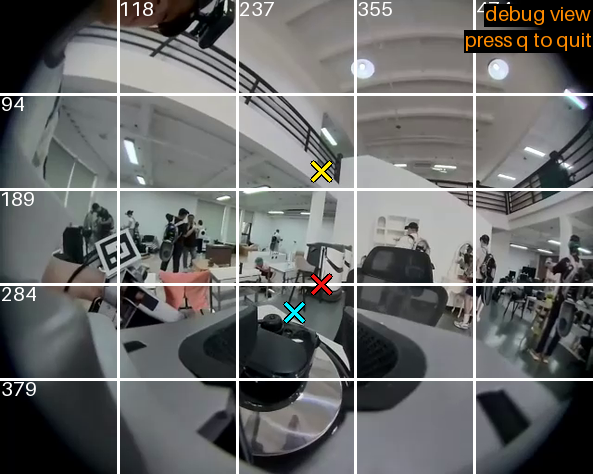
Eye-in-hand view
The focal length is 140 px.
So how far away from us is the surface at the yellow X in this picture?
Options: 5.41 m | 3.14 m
3.14 m
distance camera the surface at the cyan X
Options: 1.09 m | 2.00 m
2.00 m
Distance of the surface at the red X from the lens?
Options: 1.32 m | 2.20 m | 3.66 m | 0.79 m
2.20 m
